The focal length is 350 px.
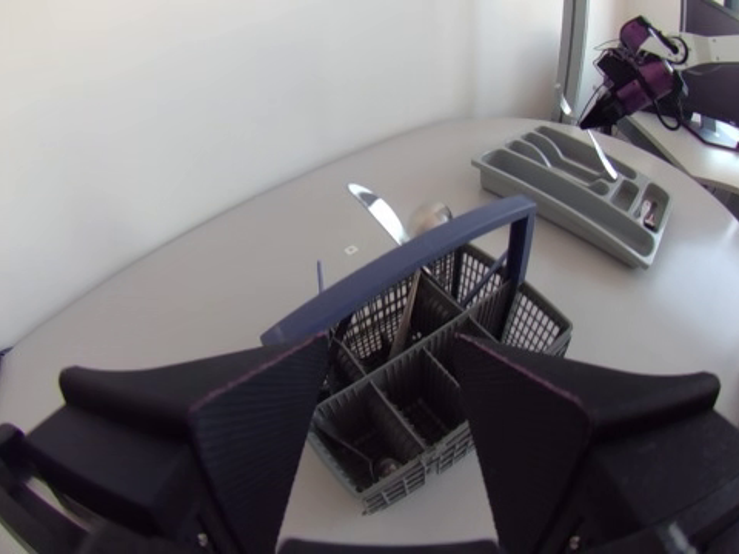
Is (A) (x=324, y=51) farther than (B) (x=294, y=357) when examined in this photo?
Yes

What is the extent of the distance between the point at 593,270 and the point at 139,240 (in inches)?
31.05

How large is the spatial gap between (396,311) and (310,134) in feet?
1.615

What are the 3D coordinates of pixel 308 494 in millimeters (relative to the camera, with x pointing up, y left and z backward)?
(-213, 62, -291)

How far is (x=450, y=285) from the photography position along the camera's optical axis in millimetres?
374

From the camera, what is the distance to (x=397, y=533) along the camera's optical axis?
10.14 inches

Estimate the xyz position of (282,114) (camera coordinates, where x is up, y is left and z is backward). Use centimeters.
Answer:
(31.3, 17.4, -61.4)

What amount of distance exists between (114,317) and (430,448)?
539 mm

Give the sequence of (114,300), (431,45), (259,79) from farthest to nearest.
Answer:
(431,45) → (259,79) → (114,300)

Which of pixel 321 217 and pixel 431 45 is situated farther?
pixel 431 45

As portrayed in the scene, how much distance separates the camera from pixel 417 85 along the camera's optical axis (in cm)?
75.9

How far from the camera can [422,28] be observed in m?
0.664

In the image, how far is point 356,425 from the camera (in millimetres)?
283

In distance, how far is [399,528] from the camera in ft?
0.855

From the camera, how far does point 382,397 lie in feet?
0.808

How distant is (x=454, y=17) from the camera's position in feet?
2.254

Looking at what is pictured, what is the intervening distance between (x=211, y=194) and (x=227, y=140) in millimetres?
109
